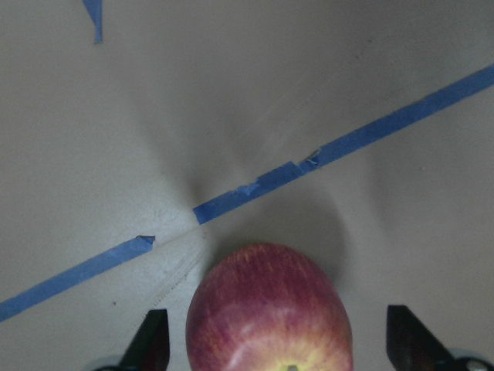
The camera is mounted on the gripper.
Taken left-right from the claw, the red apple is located 0.5 cm to the left.
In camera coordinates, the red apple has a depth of 14.0 cm.
